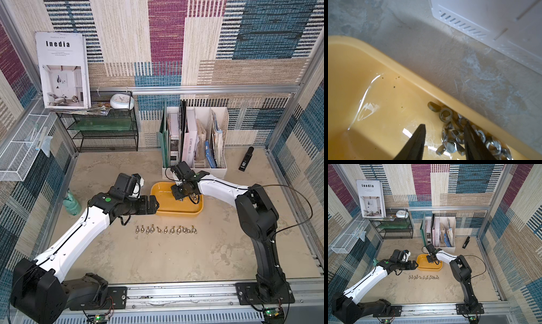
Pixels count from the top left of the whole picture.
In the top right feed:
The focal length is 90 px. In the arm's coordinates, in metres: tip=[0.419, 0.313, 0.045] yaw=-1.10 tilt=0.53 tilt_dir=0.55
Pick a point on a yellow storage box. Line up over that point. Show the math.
Yellow storage box: at (352, 66)
Spot straight below the gripper: (445, 123)
Gap right in the image: about -0.101 m
Gap up in the image: about 0.062 m
Image right, in the arm's axes = (cos(yaw), sin(yaw)) = (cos(-1.10), sin(-1.10)) = (0.454, -0.891)
Image up, in the arm's axes = (-sin(yaw), cos(yaw)) = (0.891, 0.454)
Move = gap right * image right + gap up * image up = -0.101 * (0.454, -0.891) + 0.062 * (0.891, 0.454) = (0.009, 0.118) m
Goal = tip + move = (0.419, 0.313) + (0.009, 0.118) = (0.428, 0.431) m
Length of the move = sqrt(0.009^2 + 0.118^2) = 0.118 m
Lined up before moving (within 0.02 m)? 0.118 >= 0.02, so no
